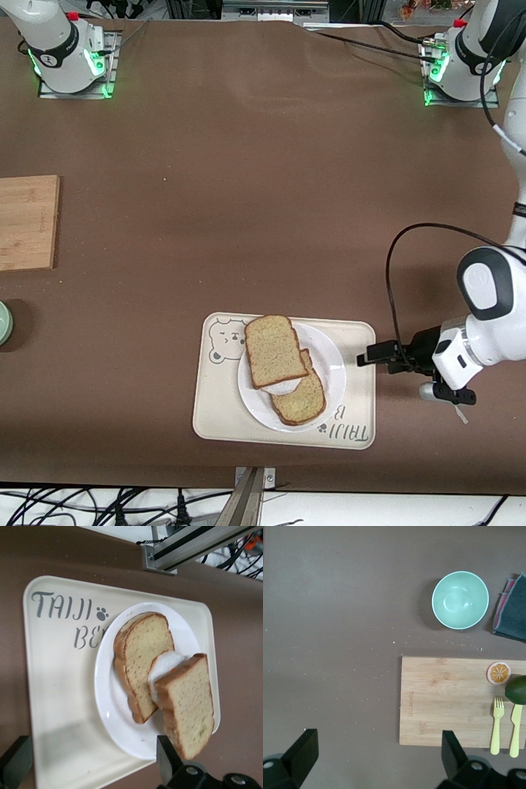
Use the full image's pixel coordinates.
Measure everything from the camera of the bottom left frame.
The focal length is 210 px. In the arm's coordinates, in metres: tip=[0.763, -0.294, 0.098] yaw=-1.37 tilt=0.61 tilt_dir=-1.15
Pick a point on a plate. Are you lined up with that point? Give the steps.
Plate: pixel (114, 713)
Spot straight below the gripper: (48, 715)
Offset right in the picture ≈ 0.089 m
Offset up in the picture ≈ -0.007 m
Picture right, in the arm's axes = (cos(yaw), sin(yaw)) = (cos(-1.37), sin(-1.37)) = (0.199, -0.980)
Picture up, in the arm's axes = (-sin(yaw), cos(yaw)) = (0.980, 0.199)
Move = offset right × picture right + offset up × picture up = 0.089 × (0.199, -0.980) + (-0.007) × (0.980, 0.199) = (0.011, -0.089) m
Goal = tip + move = (0.763, -0.294) + (0.011, -0.089) = (0.774, -0.383) m
Distance to move = √(0.011² + (-0.089)²) = 0.090 m
Lined up (within 0.02 m)? 0.090 ≥ 0.02, so no
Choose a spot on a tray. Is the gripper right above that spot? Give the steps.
Tray: pixel (60, 691)
Spot straight below the gripper: (48, 715)
Offset right in the picture ≈ 0.017 m
Offset up in the picture ≈ 0.028 m
Picture right, in the arm's axes = (cos(yaw), sin(yaw)) = (cos(-1.37), sin(-1.37)) = (0.199, -0.980)
Picture up, in the arm's axes = (-sin(yaw), cos(yaw)) = (0.980, 0.199)
Move = offset right × picture right + offset up × picture up = 0.017 × (0.199, -0.980) + 0.028 × (0.980, 0.199) = (0.031, -0.011) m
Goal = tip + move = (0.763, -0.294) + (0.031, -0.011) = (0.794, -0.305) m
Distance to move = √(0.031² + (-0.011)²) = 0.033 m
Lined up (within 0.02 m)? 0.033 ≥ 0.02, so no
